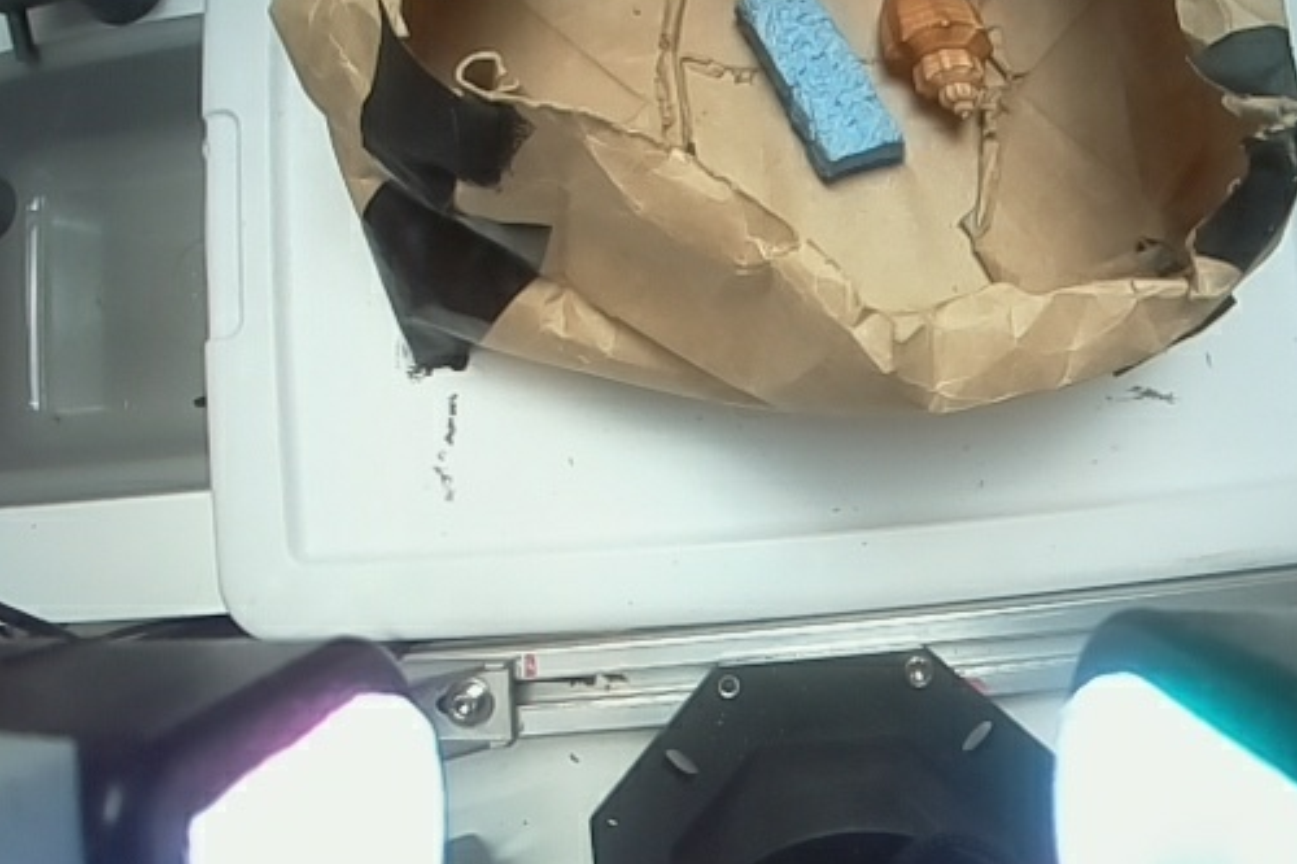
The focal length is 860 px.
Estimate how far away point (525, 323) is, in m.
0.25
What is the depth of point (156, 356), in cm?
37.5
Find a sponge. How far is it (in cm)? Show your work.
Pixel: (818, 76)
Edges: (779, 99), (858, 59)
Size in the image = sqrt((858 - 779)^2 + (99 - 59)^2) = 89 px
Physical size ≈ 3.0 cm
Depth = focal length * physical size / size in the image = 860 * 3.0 / 89 = 29.0 cm
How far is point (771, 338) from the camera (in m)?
0.21
